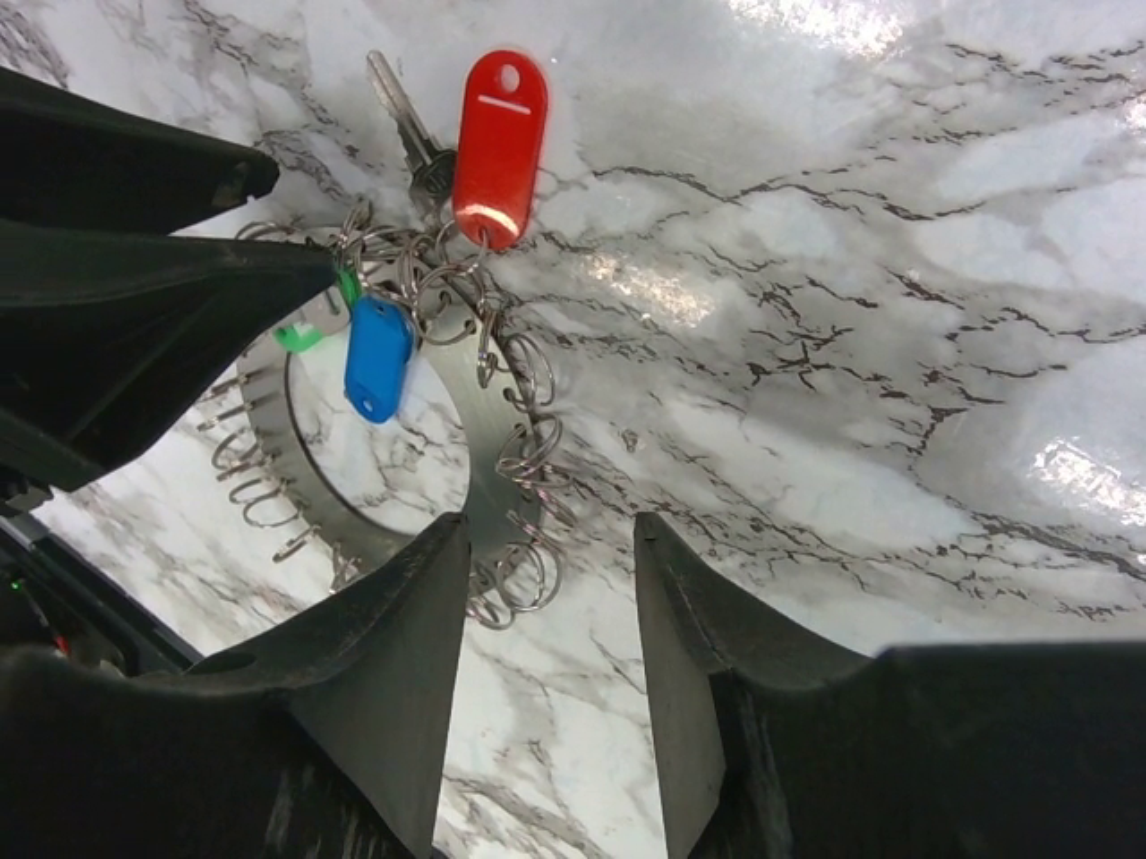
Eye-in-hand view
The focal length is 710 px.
> What length does the red key at [507, 99] have? Report lengths in inches. Round it. Use a full sentence.
The length of the red key at [507, 99] is about 2 inches.
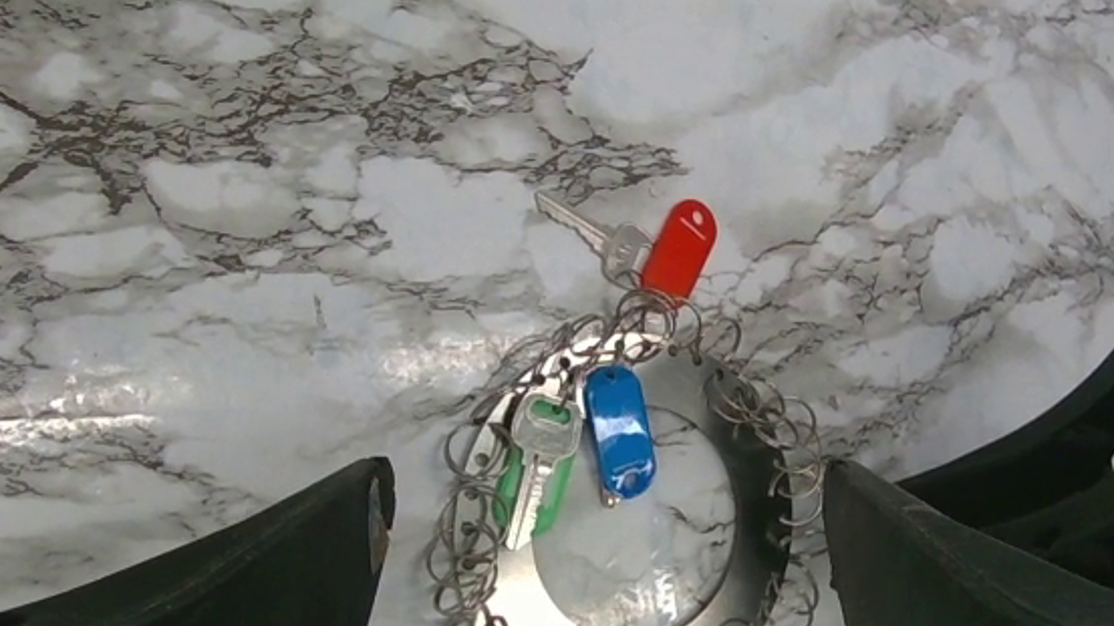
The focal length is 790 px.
> What length does the blue key at [613, 391] have? Report lengths in inches. Round it. Use a full sentence.
The length of the blue key at [613, 391] is about 2 inches.
